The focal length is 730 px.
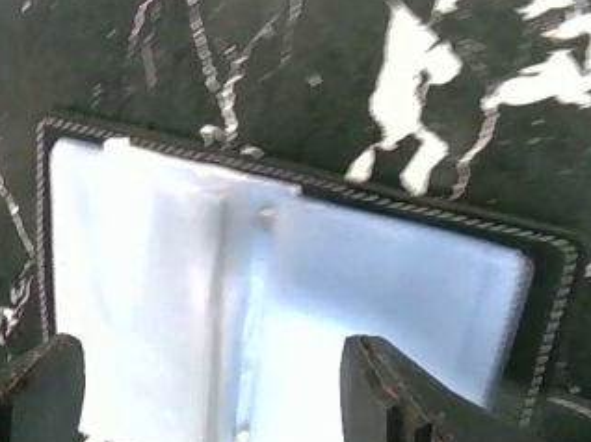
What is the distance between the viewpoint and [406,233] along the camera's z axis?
17.2 centimetres

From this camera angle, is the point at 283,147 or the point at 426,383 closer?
the point at 426,383

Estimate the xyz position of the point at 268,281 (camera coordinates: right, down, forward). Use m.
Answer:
(-0.007, 0.016, 0.190)

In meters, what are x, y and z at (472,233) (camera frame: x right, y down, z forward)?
(0.042, 0.003, 0.176)

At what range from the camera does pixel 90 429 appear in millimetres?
232

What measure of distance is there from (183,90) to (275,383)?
8.3cm

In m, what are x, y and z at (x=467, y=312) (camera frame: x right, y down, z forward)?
(0.039, 0.021, 0.170)

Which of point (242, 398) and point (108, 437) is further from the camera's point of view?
point (108, 437)

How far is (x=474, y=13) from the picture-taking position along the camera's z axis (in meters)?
0.16

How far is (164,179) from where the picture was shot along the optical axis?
0.20 m

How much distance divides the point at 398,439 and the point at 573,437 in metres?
0.10

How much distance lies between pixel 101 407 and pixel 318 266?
9.4cm

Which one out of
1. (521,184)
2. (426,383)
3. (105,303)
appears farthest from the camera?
(105,303)

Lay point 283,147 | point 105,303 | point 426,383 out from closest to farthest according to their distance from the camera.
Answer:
point 426,383 < point 283,147 < point 105,303

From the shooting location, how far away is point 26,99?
22.1cm

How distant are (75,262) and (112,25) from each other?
0.227 ft

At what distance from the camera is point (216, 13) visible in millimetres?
187

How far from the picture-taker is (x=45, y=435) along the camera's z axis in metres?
0.12

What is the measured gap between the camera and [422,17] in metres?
0.17

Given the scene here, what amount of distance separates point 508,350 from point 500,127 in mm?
53

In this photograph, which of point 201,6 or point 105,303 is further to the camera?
point 105,303

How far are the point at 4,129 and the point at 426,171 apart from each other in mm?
134

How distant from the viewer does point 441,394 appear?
106mm
